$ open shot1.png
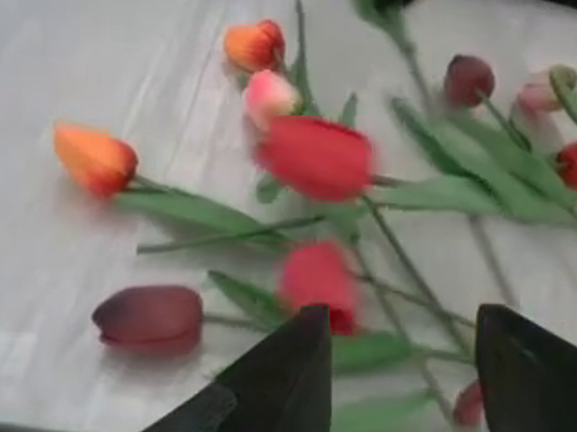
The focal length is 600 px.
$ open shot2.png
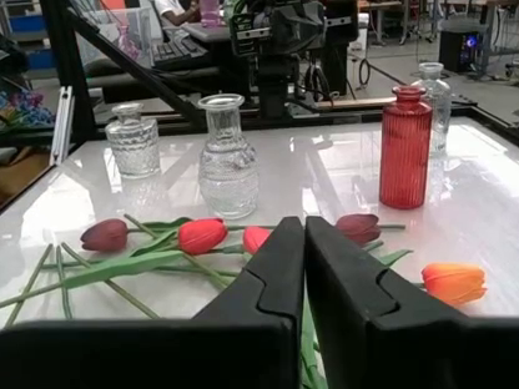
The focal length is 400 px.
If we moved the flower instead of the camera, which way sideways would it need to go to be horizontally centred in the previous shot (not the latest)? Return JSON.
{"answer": "right"}
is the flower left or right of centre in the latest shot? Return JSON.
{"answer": "right"}
